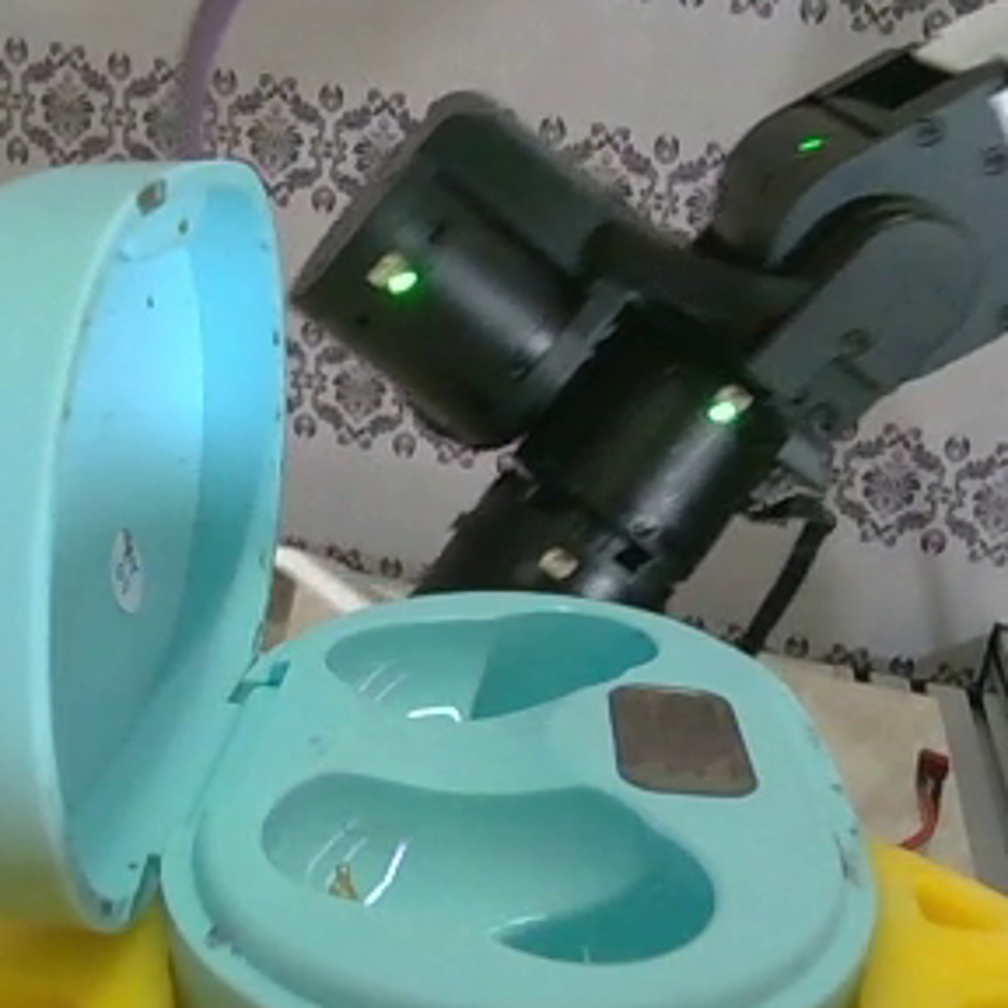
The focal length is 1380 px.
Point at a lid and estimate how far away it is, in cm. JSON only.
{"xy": [78, 320], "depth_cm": 6.2}
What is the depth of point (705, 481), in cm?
33.2
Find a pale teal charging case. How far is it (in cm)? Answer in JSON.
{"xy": [505, 869], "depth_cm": 8.0}
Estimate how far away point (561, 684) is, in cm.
10.5
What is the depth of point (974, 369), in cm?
71.4
